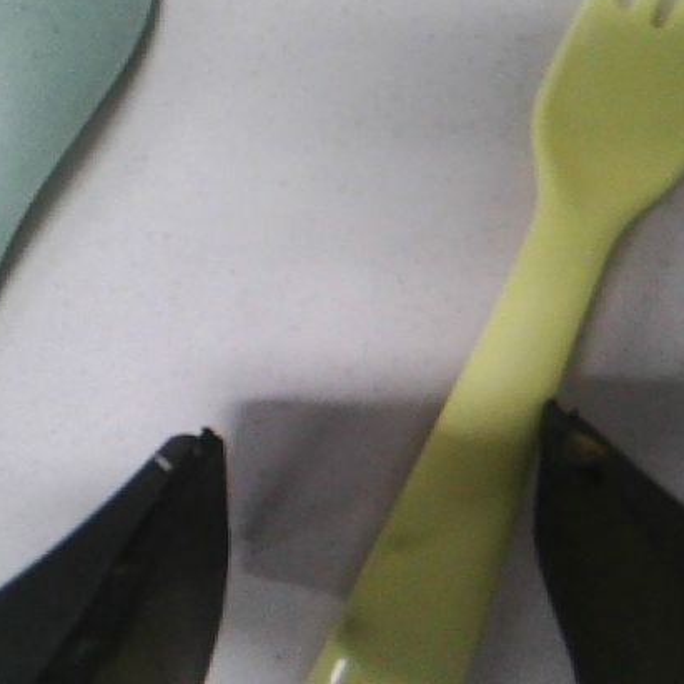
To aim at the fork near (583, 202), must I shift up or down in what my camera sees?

Up

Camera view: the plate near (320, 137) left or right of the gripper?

Left

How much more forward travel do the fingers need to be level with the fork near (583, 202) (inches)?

0.9 in

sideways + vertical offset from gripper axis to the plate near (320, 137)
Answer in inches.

0.4 in to the left, then 1.7 in up

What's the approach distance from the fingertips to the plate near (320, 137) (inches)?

1.6 in

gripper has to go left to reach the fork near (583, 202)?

No

